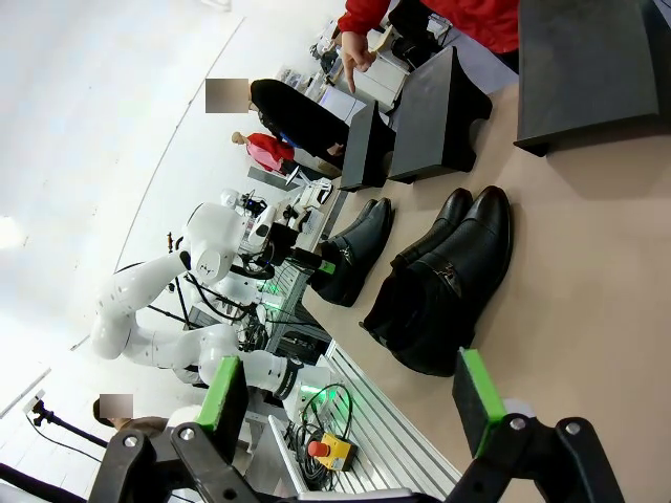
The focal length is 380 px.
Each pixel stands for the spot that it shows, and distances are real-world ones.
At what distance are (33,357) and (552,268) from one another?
15.355ft

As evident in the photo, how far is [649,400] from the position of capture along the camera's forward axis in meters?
0.214

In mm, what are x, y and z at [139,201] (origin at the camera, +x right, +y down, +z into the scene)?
(-2365, -688, 4121)

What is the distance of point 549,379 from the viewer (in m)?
0.323

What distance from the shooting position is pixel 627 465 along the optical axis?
204mm

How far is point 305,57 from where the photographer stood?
424.3 centimetres

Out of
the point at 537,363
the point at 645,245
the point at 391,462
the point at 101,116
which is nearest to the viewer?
the point at 645,245

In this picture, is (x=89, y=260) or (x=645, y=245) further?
(x=89, y=260)

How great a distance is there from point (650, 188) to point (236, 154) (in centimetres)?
460.8

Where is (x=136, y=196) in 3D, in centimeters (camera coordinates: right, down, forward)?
(-241.1, -75.3, 411.4)

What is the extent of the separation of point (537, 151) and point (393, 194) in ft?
1.612

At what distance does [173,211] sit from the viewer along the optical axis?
436.3 centimetres

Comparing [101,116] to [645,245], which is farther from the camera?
[101,116]

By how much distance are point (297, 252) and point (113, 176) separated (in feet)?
13.605

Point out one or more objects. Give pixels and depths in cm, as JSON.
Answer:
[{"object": "table", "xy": [587, 315], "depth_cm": 31.2}]

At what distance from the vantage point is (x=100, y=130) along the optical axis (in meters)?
3.727

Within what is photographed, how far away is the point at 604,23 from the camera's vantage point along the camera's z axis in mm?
280

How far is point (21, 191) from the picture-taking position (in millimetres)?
3498
